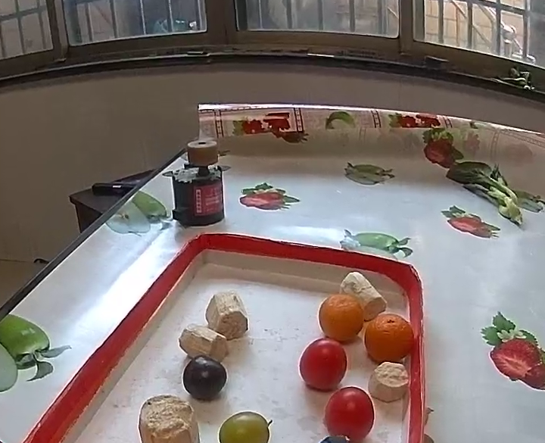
> I'd like the distance from the camera to the surface at (252, 234). Give it in centimeters. Just the number.
51.0
> Where along the depth axis is the surface at (66, 24), counting from the camera? Give it in centimeters. Just the number.
163.7
> How far away does the surface at (252, 204) sit from the point where this was shot? Give it in centimeters. Just the number.
58.3
> Which is at less depth: the surface at (518, 359) or the surface at (400, 219)?
surface at (518, 359)
